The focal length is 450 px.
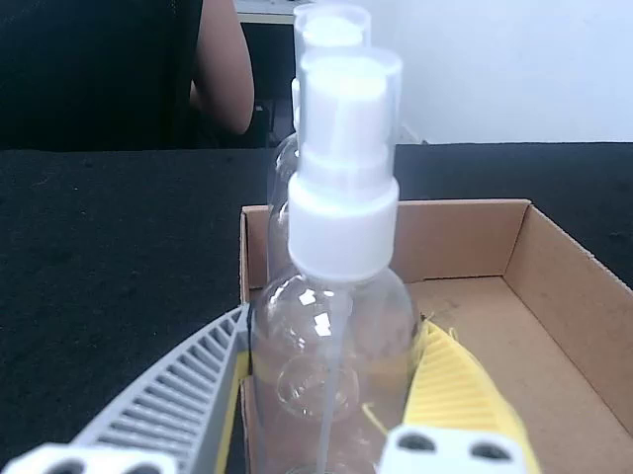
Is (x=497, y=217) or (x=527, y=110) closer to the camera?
(x=497, y=217)

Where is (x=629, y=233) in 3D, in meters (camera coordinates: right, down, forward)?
(0.262, 0.002, 0.363)

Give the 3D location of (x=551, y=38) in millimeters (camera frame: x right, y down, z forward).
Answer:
(475, -372, 866)

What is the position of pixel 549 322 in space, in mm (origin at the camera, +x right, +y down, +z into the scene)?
(136, 51, 250)

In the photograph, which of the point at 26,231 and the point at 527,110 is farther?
the point at 527,110

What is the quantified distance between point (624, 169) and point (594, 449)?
390 millimetres

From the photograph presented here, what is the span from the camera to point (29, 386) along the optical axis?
7.92 inches

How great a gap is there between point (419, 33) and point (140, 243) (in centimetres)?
129.1

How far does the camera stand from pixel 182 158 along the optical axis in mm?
419

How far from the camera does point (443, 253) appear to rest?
10.77 inches

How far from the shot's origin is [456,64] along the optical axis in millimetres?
1180

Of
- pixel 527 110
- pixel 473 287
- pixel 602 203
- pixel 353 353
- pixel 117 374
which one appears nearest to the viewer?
pixel 353 353

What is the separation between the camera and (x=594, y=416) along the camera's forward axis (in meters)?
0.208

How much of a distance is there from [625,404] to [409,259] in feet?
0.407

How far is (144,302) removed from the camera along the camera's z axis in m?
0.253

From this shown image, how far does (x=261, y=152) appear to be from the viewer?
0.444m

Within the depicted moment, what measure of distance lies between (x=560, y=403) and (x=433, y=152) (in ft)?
1.023

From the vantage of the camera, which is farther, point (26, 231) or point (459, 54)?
point (459, 54)

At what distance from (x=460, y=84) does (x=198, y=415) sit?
1.232 metres

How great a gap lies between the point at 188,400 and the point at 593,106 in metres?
0.919

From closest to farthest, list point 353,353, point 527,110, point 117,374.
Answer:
point 353,353 → point 117,374 → point 527,110

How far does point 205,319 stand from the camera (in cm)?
24.4

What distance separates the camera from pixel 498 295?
0.909ft
